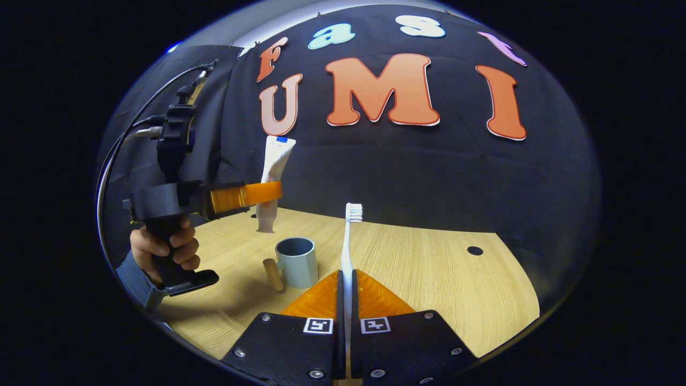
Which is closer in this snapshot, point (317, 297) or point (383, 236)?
point (317, 297)

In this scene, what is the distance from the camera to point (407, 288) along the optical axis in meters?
0.271

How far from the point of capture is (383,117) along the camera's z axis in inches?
17.78

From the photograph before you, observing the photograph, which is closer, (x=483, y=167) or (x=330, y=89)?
(x=483, y=167)

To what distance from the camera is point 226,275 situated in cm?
26.8

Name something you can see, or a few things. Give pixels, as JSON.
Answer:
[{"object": "toothbrush", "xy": [348, 241]}]

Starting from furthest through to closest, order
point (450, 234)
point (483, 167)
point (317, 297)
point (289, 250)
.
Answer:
1. point (450, 234)
2. point (483, 167)
3. point (289, 250)
4. point (317, 297)

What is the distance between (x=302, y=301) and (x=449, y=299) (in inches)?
11.21

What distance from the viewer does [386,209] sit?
566mm

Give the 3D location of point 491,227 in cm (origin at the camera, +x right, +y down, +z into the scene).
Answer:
(48.7, 10.9, 40.9)

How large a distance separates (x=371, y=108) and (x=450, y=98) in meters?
0.250

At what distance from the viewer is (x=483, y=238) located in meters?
0.402

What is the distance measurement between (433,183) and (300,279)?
0.448 meters

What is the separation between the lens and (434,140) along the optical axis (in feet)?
1.346

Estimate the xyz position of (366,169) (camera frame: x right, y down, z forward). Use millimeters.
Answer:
(65, -107, 544)

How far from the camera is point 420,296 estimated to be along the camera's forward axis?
242 millimetres

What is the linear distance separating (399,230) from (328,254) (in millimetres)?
260

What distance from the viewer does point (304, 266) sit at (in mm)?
260
